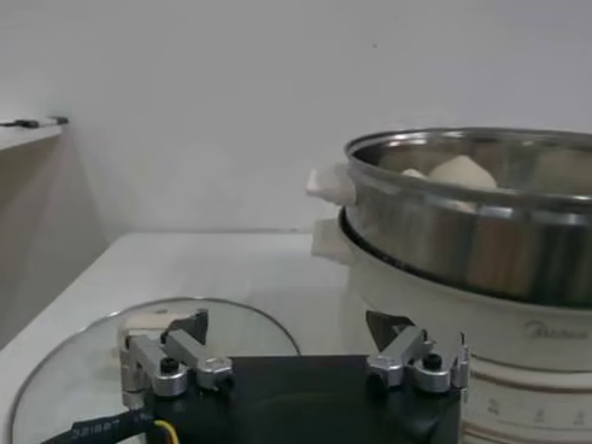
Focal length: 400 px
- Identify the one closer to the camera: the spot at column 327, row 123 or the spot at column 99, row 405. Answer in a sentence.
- The spot at column 99, row 405 is the nearer one.
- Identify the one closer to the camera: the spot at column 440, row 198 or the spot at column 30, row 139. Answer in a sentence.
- The spot at column 440, row 198 is the nearer one.
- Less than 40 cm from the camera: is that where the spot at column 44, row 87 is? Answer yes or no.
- no
